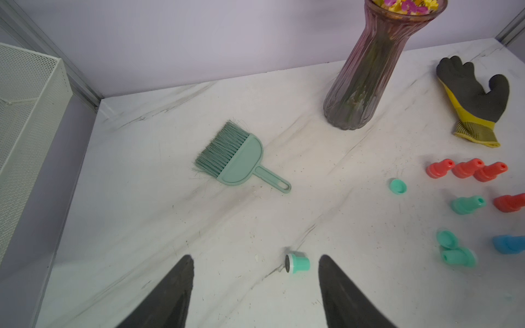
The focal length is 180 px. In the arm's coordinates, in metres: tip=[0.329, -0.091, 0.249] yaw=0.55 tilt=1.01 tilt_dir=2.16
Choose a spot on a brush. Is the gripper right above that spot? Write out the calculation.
Brush: at (228, 160)
Spot straight below the gripper: (266, 275)
Error right in the image ≈ -0.073 m
Error up in the image ≈ 0.191 m
Image right, in the arm's axes = (cos(yaw), sin(yaw)) = (cos(0.55), sin(0.55)) = (0.853, 0.523)
Image up, in the arm's axes = (-sin(yaw), cos(yaw)) = (-0.523, 0.853)
Move = error right × image right + error up × image up = -0.073 × (0.853, 0.523) + 0.191 × (-0.523, 0.853) = (-0.162, 0.125) m
Target = tip + move = (0.329, -0.091) + (-0.162, 0.125) = (0.167, 0.034) m
Length of the move = √((-0.162)² + 0.125²) = 0.205 m
Lined up (within 0.02 m)? 0.205 ≥ 0.02, so no
